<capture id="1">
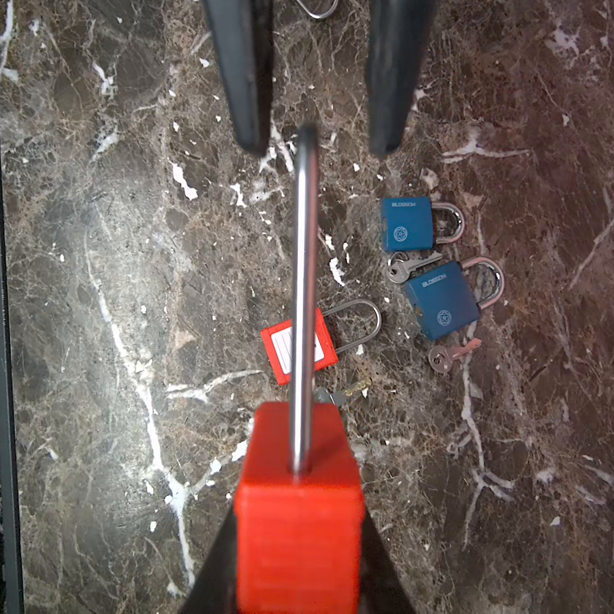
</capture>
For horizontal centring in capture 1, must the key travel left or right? left
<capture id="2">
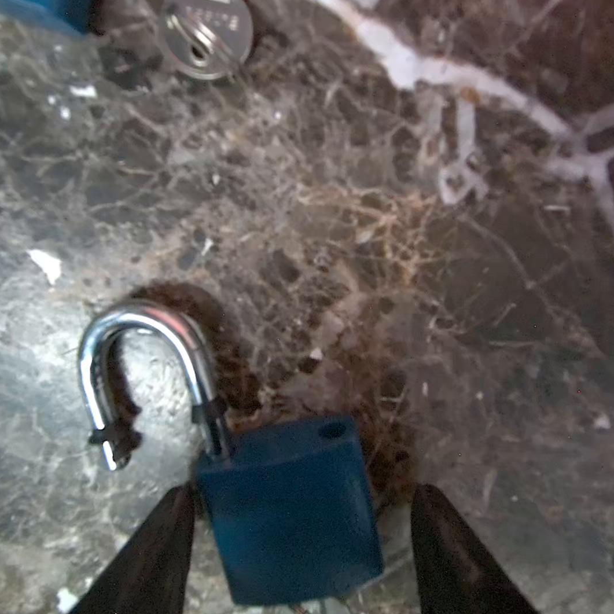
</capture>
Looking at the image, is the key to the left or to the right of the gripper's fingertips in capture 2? left
